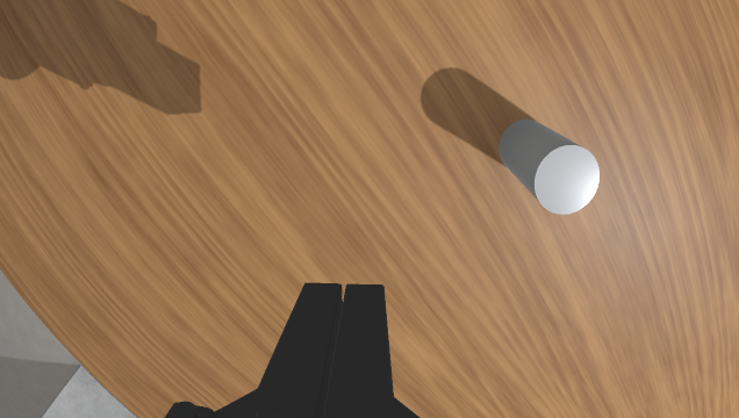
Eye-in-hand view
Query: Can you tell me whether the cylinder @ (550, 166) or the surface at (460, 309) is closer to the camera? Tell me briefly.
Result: The closer one is the cylinder @ (550, 166).
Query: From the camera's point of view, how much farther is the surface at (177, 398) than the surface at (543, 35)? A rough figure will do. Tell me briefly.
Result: Roughly 106 millimetres.
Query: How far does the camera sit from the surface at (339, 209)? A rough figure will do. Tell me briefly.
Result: About 221 millimetres from the camera.
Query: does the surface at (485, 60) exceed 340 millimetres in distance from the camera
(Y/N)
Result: N
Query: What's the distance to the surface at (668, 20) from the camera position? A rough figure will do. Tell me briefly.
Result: Approximately 171 millimetres.
